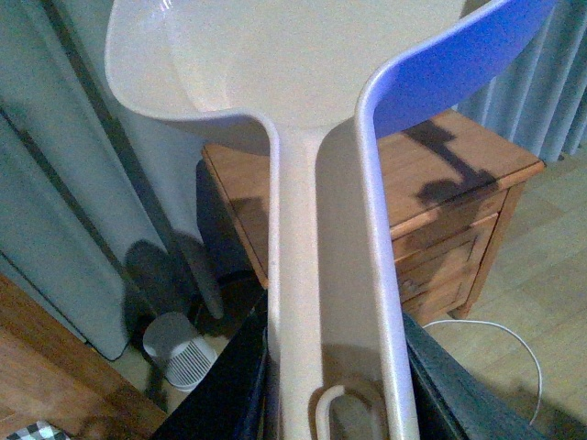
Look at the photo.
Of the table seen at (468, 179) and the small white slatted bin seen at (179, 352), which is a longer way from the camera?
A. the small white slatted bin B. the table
A
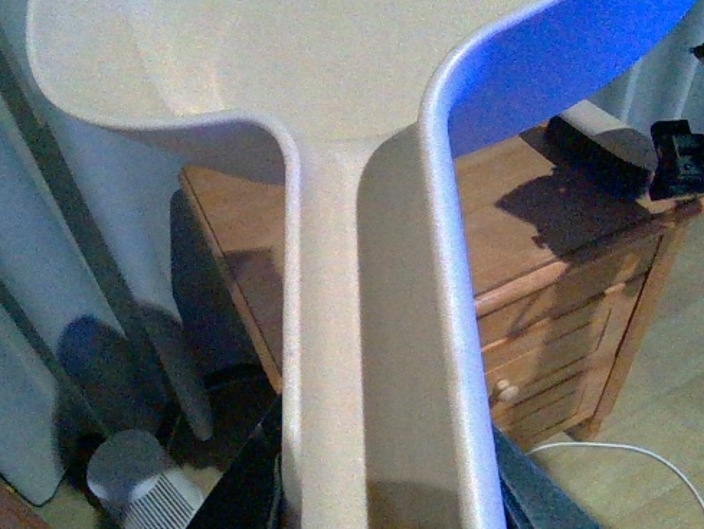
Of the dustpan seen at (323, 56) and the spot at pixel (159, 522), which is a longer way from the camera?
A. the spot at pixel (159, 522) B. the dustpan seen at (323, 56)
A
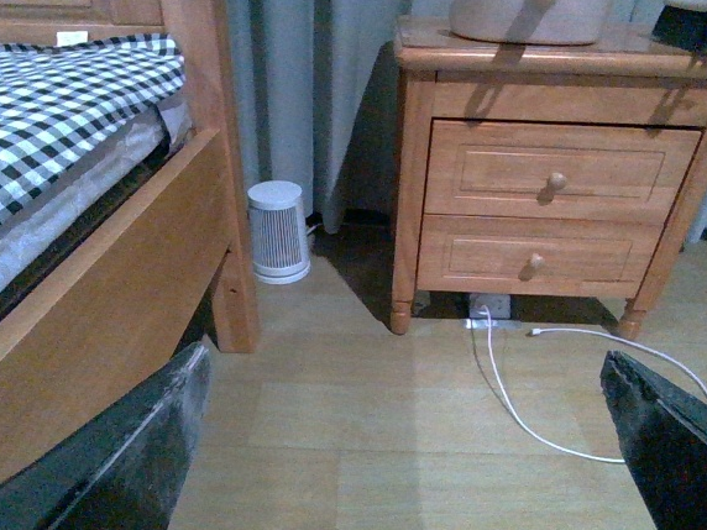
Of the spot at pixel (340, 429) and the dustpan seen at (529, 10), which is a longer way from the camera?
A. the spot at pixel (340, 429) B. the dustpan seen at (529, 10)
A
